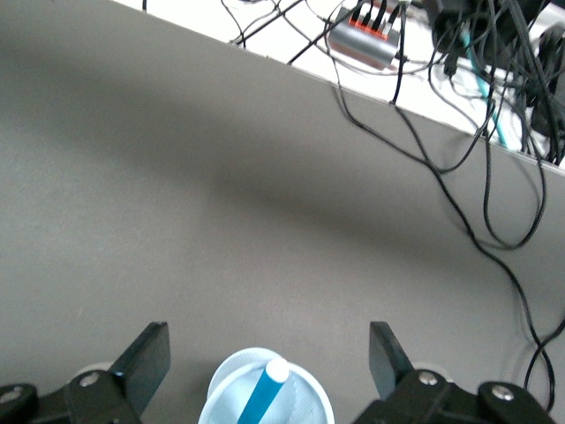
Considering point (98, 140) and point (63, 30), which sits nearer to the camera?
point (98, 140)

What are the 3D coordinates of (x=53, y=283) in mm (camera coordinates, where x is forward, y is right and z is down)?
(306, -209, 63)

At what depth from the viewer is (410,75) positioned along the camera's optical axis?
1.583 feet

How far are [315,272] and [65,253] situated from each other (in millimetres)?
241

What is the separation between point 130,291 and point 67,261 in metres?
0.064

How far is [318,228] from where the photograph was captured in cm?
37.2

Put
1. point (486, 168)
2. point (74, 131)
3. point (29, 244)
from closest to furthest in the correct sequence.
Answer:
point (29, 244), point (74, 131), point (486, 168)

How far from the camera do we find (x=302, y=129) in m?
0.408

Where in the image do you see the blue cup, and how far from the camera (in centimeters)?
(305, 397), 26.5 centimeters

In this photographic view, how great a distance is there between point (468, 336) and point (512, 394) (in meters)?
0.316

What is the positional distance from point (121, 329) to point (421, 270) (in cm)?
31.1

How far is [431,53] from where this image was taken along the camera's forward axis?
1.671 feet

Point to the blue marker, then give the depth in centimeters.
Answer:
[262,394], 22.8 centimeters

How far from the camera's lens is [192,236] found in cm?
34.3

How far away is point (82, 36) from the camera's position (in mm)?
391

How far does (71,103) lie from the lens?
0.362 metres

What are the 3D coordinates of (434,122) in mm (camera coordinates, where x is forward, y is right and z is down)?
(452, 199, -121)

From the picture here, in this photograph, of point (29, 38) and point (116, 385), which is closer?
point (116, 385)

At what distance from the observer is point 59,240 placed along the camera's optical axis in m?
0.318
